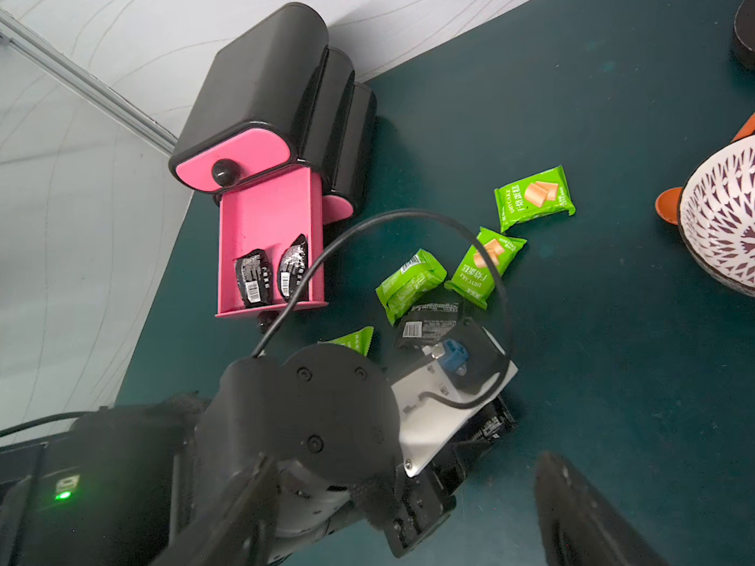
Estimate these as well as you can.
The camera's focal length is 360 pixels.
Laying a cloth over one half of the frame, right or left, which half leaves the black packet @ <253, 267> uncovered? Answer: Right
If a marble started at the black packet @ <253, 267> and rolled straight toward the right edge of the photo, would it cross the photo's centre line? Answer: Yes
